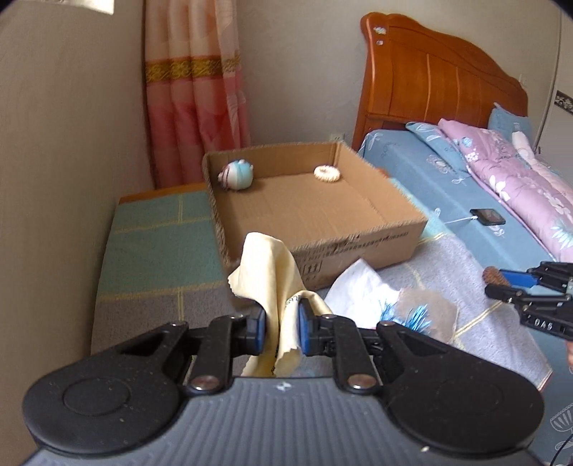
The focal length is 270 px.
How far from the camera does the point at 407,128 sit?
1145 millimetres

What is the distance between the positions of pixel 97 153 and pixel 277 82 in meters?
0.97

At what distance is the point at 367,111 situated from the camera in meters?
1.09

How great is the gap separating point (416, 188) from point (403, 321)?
768 mm

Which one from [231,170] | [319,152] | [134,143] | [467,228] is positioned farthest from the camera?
[467,228]

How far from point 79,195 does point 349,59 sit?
128.1 cm

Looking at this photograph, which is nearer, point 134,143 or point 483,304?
point 483,304

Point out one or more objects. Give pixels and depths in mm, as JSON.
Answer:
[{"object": "blue-and-white plush toy", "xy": [237, 175], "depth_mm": 398}, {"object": "curtain", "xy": [195, 93], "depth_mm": 665}, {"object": "white scrunchie", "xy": [327, 175], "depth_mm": 461}, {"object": "pale yellow cloth", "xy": [267, 272], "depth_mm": 144}, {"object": "cardboard box", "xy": [358, 244], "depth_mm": 276}]

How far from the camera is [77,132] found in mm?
258

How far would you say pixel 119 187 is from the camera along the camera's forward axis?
0.44 m

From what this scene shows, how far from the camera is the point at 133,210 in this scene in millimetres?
394

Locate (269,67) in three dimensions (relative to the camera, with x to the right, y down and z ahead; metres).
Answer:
(-0.060, -0.769, 1.006)

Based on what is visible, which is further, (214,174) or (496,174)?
(496,174)

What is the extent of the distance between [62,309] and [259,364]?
0.23 metres

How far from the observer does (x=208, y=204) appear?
414 millimetres

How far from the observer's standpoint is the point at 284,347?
0.13 m

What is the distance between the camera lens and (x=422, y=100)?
109.1 cm

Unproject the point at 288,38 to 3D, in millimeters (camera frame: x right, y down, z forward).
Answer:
(23, -892, 932)
